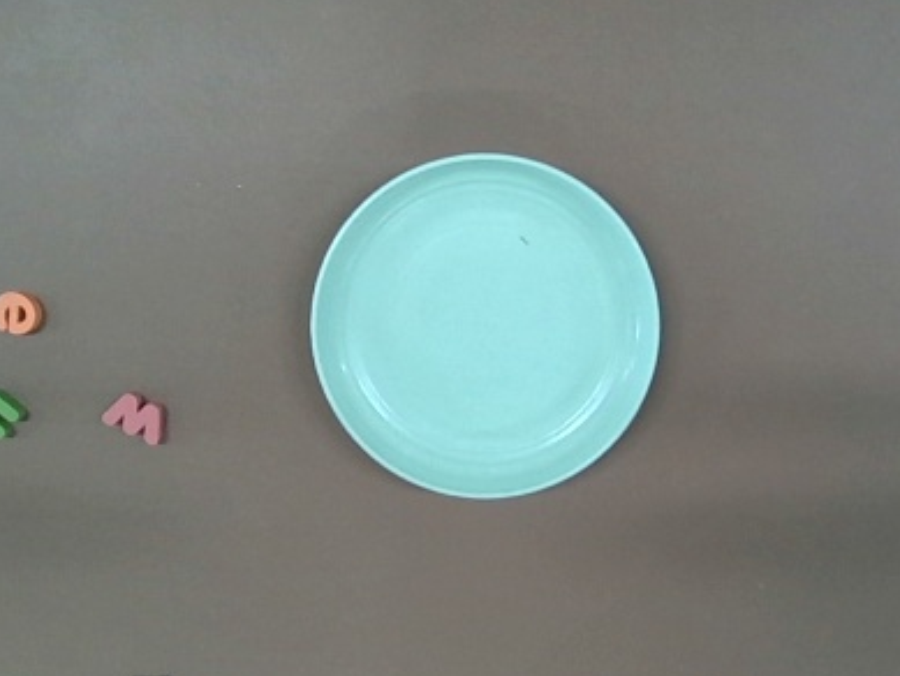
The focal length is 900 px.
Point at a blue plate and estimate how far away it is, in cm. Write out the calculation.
Pixel: (487, 304)
Opposite edges: (311, 326), (658, 326)
Span in the image = 658 - 311 = 347 px
Actual span ≈ 19.8 cm
Distance from the camera = focal length · actual span / span in the image = 900 · 19.8 / 347 = 51.4 cm
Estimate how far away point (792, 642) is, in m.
0.576
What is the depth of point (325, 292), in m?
0.506
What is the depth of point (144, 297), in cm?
53.0
